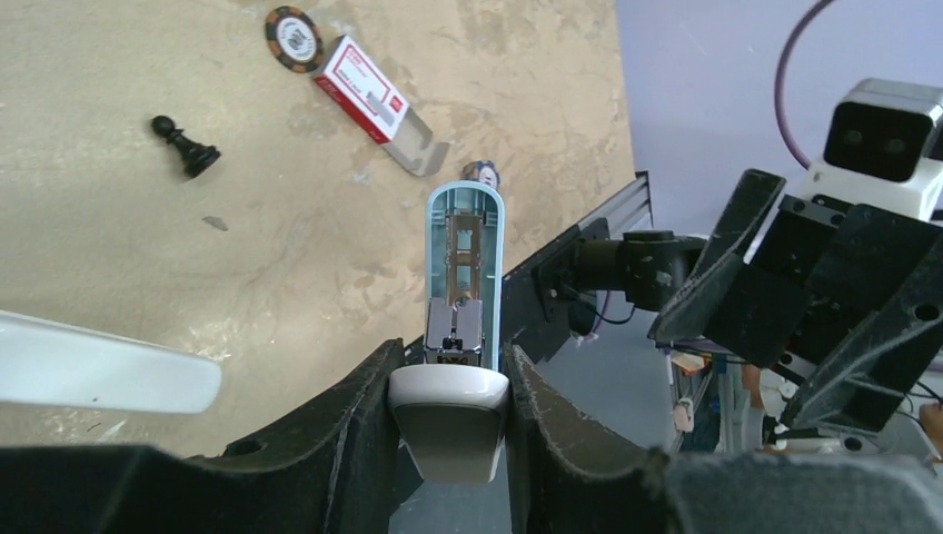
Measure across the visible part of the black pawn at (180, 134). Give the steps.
Physical span ~ 3.2 cm
Endpoints: (165, 116), (206, 167)
Apparent span = sqrt((206 - 165)**2 + (167 - 116)**2) = 65 px
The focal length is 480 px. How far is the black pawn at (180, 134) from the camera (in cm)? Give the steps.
Distance from the camera = focal length * physical span / apparent span = 480 * 3.2 / 65 = 23.6 cm
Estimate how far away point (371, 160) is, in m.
0.358
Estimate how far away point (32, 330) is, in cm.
16.8
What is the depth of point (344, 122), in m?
0.338
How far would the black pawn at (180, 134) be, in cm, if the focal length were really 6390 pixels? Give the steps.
Distance from the camera = focal length * physical span / apparent span = 6390 * 3.2 / 65 = 314.6 cm
